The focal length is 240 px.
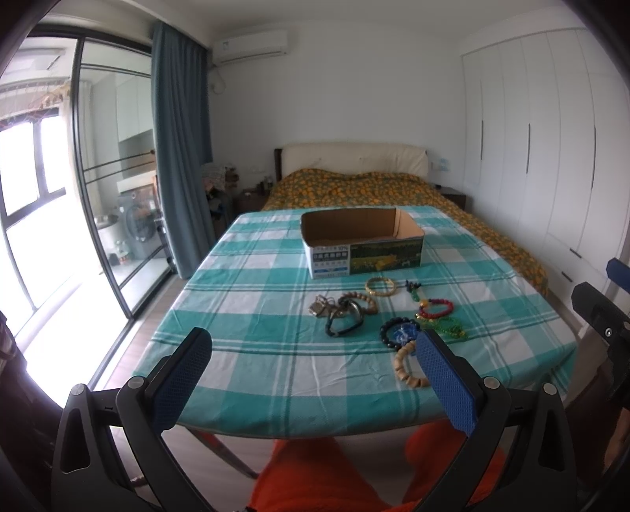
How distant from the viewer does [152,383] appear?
0.065 metres

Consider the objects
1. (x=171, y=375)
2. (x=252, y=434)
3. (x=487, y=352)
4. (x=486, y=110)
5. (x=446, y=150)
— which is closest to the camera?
(x=171, y=375)

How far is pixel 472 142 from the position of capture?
2296 millimetres

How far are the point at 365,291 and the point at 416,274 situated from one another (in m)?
0.146

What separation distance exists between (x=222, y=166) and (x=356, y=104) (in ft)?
5.500

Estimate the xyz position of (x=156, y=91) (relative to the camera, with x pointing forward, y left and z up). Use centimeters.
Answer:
(127.0, 123.1, 133.8)

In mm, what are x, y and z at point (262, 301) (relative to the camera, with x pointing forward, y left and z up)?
(493, 105, -83)

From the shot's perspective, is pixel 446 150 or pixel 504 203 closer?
pixel 504 203

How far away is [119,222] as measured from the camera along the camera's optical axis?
2219 millimetres

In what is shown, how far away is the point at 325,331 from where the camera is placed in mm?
396

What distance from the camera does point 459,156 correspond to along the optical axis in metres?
2.544

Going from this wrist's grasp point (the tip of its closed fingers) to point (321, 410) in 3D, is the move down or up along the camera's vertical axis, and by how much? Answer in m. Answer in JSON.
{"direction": "down", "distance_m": 0.161}

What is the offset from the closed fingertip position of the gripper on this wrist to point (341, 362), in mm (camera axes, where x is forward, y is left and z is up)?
(217, -43, -119)

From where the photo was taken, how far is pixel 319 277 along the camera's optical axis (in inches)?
21.67

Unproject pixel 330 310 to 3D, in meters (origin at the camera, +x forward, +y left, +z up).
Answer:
(0.449, -0.033, -0.092)

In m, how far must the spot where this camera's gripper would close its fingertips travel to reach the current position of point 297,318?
0.321

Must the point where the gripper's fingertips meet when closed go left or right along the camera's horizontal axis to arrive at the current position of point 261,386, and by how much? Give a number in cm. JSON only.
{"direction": "left", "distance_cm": 7.4}

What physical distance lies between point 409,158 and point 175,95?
2483mm

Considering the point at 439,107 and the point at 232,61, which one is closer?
the point at 232,61

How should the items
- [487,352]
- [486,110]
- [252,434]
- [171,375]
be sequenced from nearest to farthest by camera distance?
[171,375] < [252,434] < [487,352] < [486,110]

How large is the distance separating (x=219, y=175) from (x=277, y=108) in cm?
100.5

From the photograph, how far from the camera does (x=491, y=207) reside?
7.169ft

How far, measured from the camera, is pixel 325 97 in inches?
90.22

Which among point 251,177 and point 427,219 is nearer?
point 427,219

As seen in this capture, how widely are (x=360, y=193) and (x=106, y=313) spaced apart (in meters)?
2.471

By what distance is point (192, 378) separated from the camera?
86 millimetres

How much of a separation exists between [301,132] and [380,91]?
1060mm
